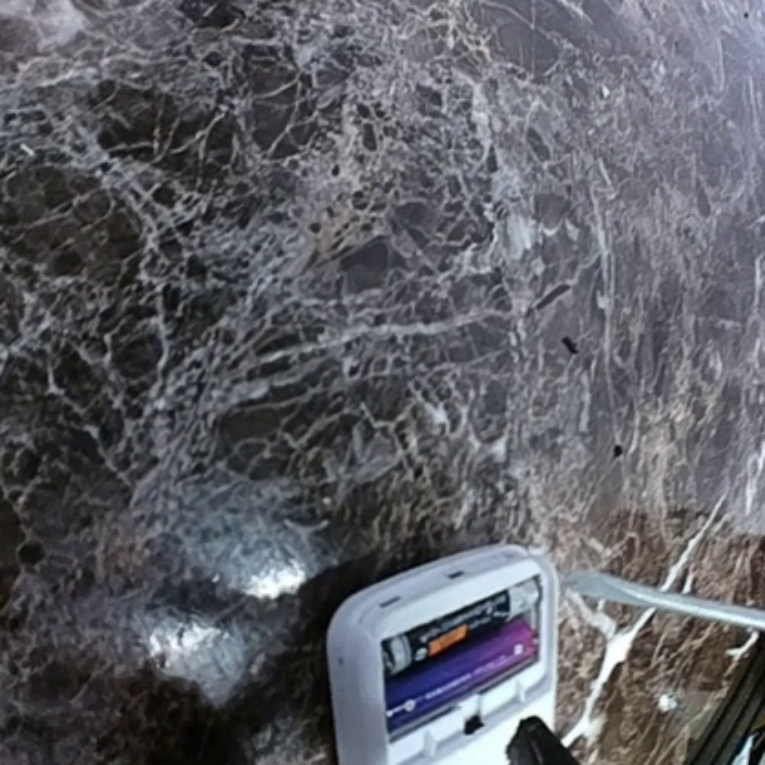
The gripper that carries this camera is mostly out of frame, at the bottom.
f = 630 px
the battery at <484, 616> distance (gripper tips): 3.8 centimetres.
